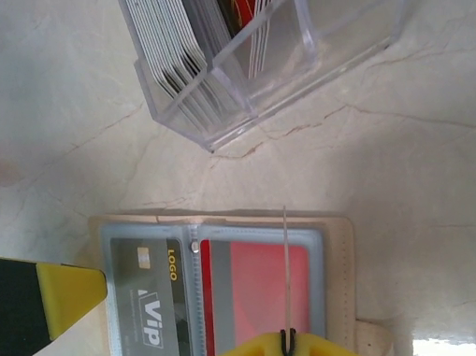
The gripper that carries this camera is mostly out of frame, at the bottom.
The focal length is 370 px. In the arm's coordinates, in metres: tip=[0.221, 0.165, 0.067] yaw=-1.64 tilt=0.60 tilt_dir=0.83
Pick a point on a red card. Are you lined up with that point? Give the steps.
Red card: pixel (260, 281)
Where the gripper would land if lowered straight down: (358, 291)
Gap right in the image ~ -0.041 m
Gap up in the image ~ 0.001 m
Image right, in the arm's axes = (cos(yaw), sin(yaw)) = (cos(-1.64), sin(-1.64)) = (-0.069, -0.998)
Image up, in the arm's axes = (-sin(yaw), cos(yaw)) = (0.998, -0.069)
Move = gap right * image right + gap up * image up = -0.041 * (-0.069, -0.998) + 0.001 * (0.998, -0.069) = (0.004, 0.041) m
Target = tip + move = (0.221, 0.165) + (0.004, 0.041) = (0.225, 0.206) m
Distance to move = sqrt(0.004**2 + 0.041**2) = 0.041 m
Lined up (within 0.02 m)? 0.041 >= 0.02, so no
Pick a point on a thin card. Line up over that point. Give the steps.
Thin card: pixel (285, 272)
Where the gripper would land if lowered straight down: (358, 291)
Gap right in the image ~ -0.028 m
Gap up in the image ~ 0.006 m
Image right, in the arm's axes = (cos(yaw), sin(yaw)) = (cos(-1.64), sin(-1.64)) = (-0.069, -0.998)
Image up, in the arm's axes = (-sin(yaw), cos(yaw)) = (0.998, -0.069)
Move = gap right * image right + gap up * image up = -0.028 * (-0.069, -0.998) + 0.006 * (0.998, -0.069) = (0.008, 0.028) m
Target = tip + move = (0.221, 0.165) + (0.008, 0.028) = (0.229, 0.193) m
Distance to move = sqrt(0.008**2 + 0.028**2) = 0.029 m
Already lined up (within 0.02 m)? 0.029 >= 0.02, so no
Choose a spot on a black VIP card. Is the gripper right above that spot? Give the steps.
Black VIP card: pixel (148, 309)
Where the gripper would land if lowered straight down: (358, 291)
Gap right in the image ~ -0.110 m
Gap up in the image ~ -0.023 m
Image right, in the arm's axes = (cos(yaw), sin(yaw)) = (cos(-1.64), sin(-1.64)) = (-0.069, -0.998)
Image up, in the arm's axes = (-sin(yaw), cos(yaw)) = (0.998, -0.069)
Move = gap right * image right + gap up * image up = -0.110 * (-0.069, -0.998) + (-0.023) * (0.998, -0.069) = (-0.015, 0.111) m
Target = tip + move = (0.221, 0.165) + (-0.015, 0.111) = (0.206, 0.276) m
Distance to move = sqrt((-0.015)**2 + 0.111**2) = 0.112 m
Lined up (within 0.02 m)? 0.112 >= 0.02, so no
